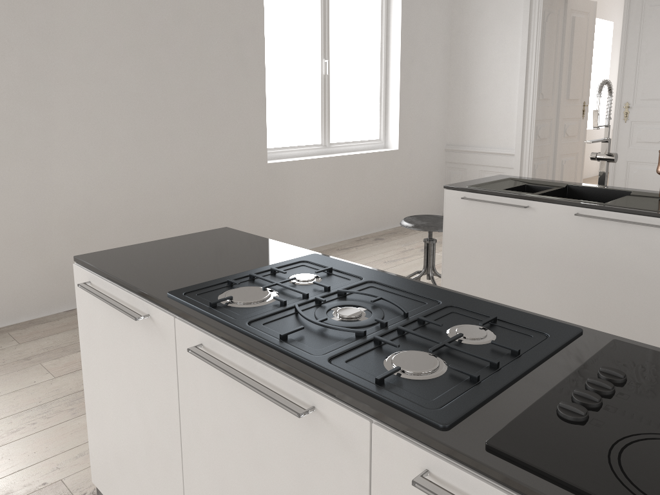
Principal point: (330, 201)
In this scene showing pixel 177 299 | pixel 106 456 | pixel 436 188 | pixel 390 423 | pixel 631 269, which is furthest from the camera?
pixel 436 188

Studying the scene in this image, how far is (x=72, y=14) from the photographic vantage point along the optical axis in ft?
11.6

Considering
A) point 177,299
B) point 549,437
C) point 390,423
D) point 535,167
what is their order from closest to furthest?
point 549,437 < point 390,423 < point 177,299 < point 535,167

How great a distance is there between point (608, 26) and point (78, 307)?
1016cm

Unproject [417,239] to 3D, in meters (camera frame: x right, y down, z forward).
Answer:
(0.85, 0.37, 5.56)

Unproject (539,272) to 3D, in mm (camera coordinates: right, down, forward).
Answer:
(1048, 356, 2855)

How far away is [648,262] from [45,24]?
11.5 feet

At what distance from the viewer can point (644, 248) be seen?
8.17 ft

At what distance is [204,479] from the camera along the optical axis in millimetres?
1343

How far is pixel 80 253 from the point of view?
376 cm

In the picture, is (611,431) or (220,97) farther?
(220,97)

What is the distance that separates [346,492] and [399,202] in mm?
5207

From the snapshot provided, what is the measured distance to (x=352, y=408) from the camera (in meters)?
0.96

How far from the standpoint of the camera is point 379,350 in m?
1.12

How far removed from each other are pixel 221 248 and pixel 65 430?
1215 mm

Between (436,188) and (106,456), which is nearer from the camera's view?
(106,456)

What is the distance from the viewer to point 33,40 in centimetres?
340

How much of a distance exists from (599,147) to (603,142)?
754cm

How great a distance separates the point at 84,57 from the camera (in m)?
3.62

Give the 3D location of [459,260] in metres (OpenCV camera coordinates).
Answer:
(0.73, 0.32, 3.18)

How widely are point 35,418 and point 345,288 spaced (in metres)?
1.81

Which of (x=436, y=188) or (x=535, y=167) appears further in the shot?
(x=436, y=188)

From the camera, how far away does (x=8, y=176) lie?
3.41 m
